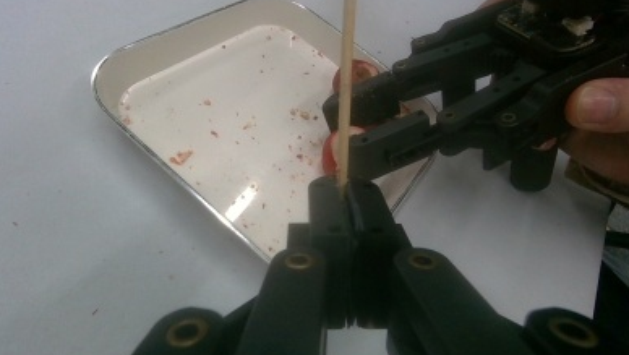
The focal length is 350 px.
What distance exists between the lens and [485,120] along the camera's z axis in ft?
0.495

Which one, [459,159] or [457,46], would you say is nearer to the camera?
[457,46]

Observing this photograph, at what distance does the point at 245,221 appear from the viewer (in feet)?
0.523

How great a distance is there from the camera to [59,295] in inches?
4.86

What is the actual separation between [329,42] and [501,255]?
0.557 ft

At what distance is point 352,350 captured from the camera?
0.147 m

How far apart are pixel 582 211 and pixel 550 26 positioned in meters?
0.147

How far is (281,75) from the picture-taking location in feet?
0.712

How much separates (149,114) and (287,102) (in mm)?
75

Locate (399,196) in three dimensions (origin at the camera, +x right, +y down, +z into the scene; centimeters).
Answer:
(4.3, 1.0, 18.0)

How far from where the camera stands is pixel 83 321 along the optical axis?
0.122m

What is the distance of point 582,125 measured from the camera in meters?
0.146

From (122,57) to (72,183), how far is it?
0.066 metres

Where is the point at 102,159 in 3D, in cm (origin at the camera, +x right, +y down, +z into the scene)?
(-9.5, -0.8, 15.6)

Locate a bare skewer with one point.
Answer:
(349, 62)

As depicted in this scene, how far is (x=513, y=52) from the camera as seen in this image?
6.81 inches

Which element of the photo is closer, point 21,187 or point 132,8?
point 21,187

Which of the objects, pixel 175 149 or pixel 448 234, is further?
pixel 448 234
